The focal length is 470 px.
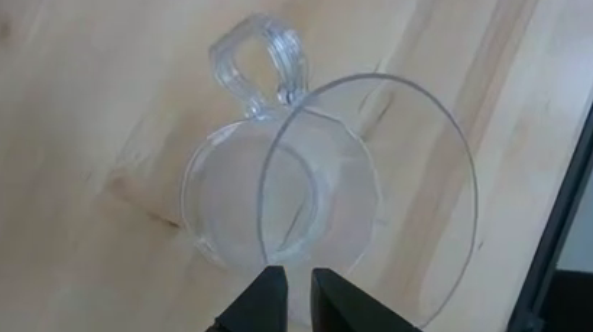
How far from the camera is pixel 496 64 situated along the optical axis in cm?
27.5

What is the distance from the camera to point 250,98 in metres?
0.218

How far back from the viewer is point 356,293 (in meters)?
0.089

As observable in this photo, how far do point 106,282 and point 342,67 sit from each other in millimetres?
150

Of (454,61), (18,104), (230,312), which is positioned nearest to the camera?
(230,312)

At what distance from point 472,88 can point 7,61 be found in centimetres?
22.8

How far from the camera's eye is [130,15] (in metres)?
0.206

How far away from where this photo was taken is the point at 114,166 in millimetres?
204

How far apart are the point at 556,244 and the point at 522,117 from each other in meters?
0.078

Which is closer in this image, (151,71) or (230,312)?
(230,312)

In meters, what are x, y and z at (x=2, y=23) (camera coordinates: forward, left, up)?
(0.183, 0.118, 0.057)

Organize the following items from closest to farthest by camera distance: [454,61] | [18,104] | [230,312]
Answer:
[230,312] → [18,104] → [454,61]

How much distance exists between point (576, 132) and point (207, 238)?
236 mm

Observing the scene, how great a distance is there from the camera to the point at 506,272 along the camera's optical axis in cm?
27.7

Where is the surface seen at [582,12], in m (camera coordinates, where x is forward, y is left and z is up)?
(0.308, -0.173, 0.093)

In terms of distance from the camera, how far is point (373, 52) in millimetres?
241

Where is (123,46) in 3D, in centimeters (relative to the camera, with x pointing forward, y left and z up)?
(20.5, 7.6, 5.2)

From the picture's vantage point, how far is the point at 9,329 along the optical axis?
18.1 cm

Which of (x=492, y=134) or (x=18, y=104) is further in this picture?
(x=492, y=134)

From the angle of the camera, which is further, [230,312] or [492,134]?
[492,134]

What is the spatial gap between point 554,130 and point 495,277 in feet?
0.315

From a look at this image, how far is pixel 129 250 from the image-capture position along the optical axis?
0.207 meters

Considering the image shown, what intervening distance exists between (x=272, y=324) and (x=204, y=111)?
161 mm
